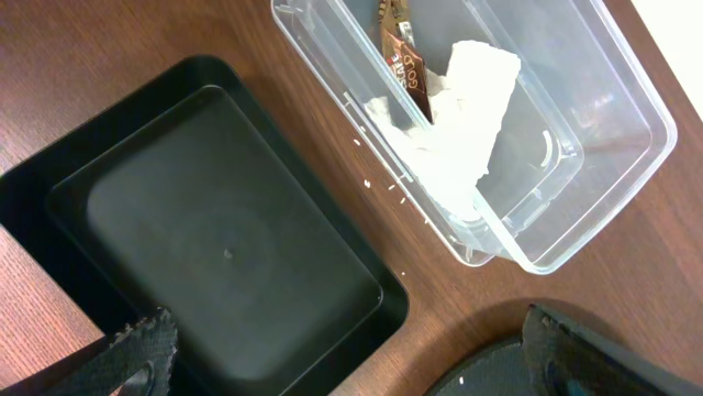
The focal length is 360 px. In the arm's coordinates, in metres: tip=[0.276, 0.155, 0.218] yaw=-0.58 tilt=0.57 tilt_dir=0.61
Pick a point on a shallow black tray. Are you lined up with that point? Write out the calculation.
Shallow black tray: at (169, 210)
Spot straight below the gripper: (291, 254)
Error right in the picture: about -0.101 m
Error up in the picture: about 0.038 m
Picture right, in the arm's axes = (cos(yaw), sin(yaw)) = (cos(-0.58), sin(-0.58)) = (0.836, -0.548)
Picture up, in the arm's axes = (-sin(yaw), cos(yaw)) = (0.548, 0.836)
Move = error right * picture right + error up * picture up = -0.101 * (0.836, -0.548) + 0.038 * (0.548, 0.836) = (-0.064, 0.087) m
Goal = tip + move = (0.276, 0.155) + (-0.064, 0.087) = (0.212, 0.242) m
Length of the move = sqrt((-0.064)^2 + 0.087^2) = 0.108 m
Lined up (within 0.02 m)? 0.108 >= 0.02, so no
